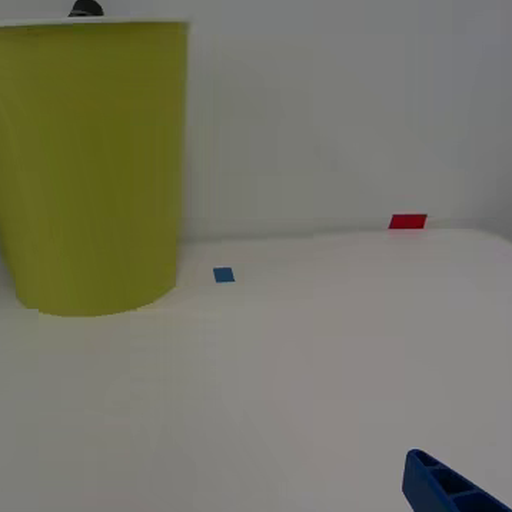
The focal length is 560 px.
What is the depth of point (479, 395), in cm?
36.6
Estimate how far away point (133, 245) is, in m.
0.470
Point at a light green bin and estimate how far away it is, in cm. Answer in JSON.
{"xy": [80, 155], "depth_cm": 41.9}
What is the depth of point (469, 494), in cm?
12.5
